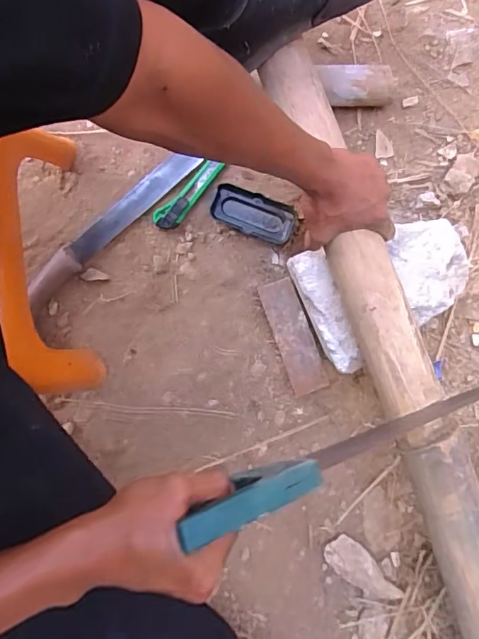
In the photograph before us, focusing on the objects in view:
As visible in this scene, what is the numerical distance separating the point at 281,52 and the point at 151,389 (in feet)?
1.426

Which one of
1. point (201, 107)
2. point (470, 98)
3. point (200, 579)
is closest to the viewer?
point (201, 107)

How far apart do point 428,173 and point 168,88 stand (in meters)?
0.476

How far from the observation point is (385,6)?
2.062 feet

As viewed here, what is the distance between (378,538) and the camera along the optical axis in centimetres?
66.5

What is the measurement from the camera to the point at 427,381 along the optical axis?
0.507 meters

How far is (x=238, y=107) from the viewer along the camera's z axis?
1.034ft

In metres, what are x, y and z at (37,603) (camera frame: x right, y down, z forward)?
(-0.124, 0.167, 0.364)

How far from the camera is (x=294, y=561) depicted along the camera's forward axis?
2.187ft

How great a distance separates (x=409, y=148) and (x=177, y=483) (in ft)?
1.667

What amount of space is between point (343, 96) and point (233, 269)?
266 millimetres

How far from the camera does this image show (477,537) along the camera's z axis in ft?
1.666

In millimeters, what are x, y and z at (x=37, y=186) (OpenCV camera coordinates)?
(-269, -184, 664)

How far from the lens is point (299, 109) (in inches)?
19.51

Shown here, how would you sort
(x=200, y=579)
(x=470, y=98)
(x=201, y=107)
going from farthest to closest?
(x=470, y=98) > (x=200, y=579) > (x=201, y=107)

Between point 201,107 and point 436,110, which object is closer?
point 201,107

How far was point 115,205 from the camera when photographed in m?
0.654

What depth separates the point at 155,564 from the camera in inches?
14.30

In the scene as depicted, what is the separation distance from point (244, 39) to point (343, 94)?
0.199 m

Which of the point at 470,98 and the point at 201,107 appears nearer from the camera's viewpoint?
the point at 201,107

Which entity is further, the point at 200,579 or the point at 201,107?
the point at 200,579

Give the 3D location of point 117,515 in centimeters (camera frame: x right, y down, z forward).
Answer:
(-7.9, 12.0, 36.9)

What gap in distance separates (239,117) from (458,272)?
380 mm
